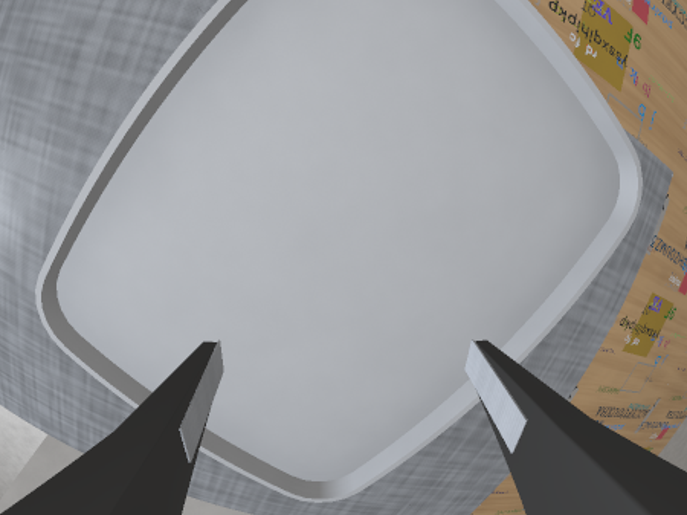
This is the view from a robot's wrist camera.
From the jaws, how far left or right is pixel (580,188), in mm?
Right by 139 millimetres.
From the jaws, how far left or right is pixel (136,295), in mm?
Left by 106 millimetres.
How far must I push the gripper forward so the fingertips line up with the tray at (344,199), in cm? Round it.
8 centimetres.
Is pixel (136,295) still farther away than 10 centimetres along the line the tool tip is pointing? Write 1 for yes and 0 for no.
0
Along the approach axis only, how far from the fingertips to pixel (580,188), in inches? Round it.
3 inches.
